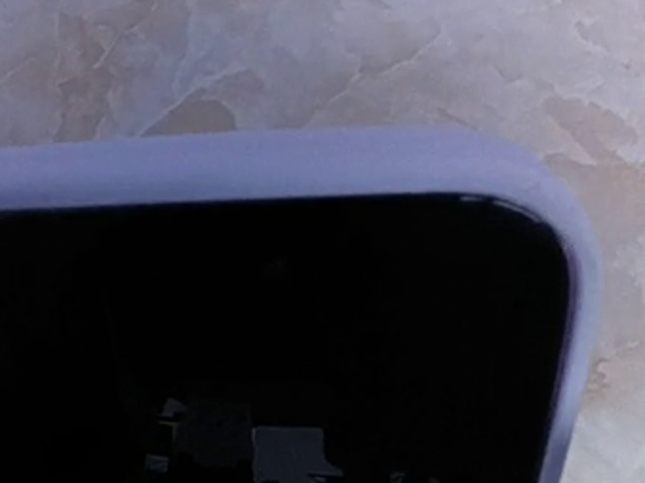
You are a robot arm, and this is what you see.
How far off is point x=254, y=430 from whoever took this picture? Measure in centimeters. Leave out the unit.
6.9
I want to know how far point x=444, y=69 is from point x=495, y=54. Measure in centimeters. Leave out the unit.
1.7
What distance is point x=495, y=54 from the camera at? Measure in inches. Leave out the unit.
7.3
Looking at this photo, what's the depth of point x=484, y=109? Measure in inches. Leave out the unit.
7.1
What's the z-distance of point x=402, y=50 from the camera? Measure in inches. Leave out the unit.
7.2
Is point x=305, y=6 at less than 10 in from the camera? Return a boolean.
True
